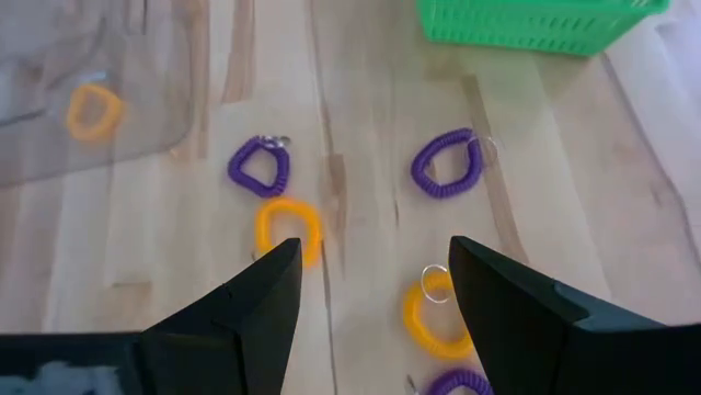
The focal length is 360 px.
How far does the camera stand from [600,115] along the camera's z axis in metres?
0.246

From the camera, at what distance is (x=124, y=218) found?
0.932 feet

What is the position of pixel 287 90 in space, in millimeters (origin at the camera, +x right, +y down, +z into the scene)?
(-51, -87, 295)

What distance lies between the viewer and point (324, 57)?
0.982 ft

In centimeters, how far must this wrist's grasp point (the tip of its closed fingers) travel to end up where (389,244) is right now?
13.6

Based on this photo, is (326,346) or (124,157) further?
(124,157)

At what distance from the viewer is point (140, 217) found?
0.282 metres

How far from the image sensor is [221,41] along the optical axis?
0.324 m

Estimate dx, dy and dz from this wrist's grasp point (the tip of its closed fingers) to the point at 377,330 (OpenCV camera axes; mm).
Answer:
(8, 69, 119)

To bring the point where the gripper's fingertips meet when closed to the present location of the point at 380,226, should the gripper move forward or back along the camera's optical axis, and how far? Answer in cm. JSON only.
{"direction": "forward", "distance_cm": 13.9}

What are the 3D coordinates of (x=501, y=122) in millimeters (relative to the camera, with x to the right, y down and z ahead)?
(110, -53, 256)

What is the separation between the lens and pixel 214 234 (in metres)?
0.267

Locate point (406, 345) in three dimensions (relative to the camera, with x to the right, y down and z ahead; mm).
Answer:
(37, 94, 223)

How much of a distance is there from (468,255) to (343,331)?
0.162 m

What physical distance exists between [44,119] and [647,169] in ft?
1.626

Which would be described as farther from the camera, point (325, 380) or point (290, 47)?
point (290, 47)

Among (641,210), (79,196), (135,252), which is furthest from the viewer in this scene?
(79,196)

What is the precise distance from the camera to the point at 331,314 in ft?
0.774

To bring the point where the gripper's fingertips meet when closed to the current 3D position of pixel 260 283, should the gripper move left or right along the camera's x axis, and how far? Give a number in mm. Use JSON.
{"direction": "left", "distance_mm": 29}

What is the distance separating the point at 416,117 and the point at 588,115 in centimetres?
11.9

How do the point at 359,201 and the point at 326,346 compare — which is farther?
the point at 359,201

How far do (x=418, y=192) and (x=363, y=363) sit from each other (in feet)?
0.389

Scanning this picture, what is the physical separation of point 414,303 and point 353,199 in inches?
3.25

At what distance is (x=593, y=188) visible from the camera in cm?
23.2

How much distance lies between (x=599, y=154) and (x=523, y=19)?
10.4 centimetres

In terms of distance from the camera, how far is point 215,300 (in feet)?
0.218

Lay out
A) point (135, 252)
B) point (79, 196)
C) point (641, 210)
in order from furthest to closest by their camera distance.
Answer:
point (79, 196) → point (135, 252) → point (641, 210)
